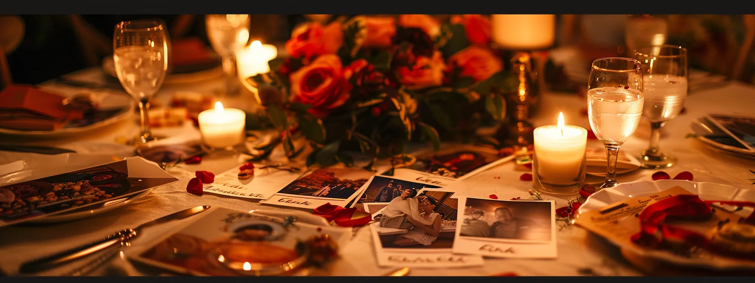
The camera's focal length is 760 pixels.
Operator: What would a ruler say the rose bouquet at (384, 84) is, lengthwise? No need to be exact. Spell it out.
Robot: Three hundred forty millimetres
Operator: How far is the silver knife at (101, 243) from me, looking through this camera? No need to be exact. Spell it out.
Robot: Seven hundred forty-six millimetres
